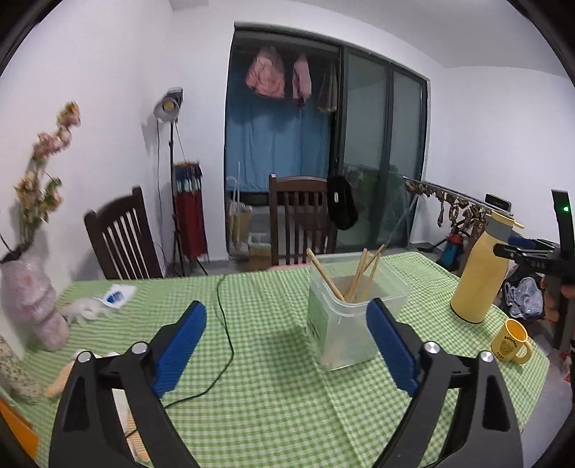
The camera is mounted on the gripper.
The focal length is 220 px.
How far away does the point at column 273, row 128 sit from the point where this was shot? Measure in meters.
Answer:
Looks like 2.81 m.
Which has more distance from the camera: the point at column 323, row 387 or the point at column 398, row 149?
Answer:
The point at column 398, row 149, by depth.
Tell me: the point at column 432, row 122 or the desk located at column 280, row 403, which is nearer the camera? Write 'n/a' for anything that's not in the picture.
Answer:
Going with the desk located at column 280, row 403.
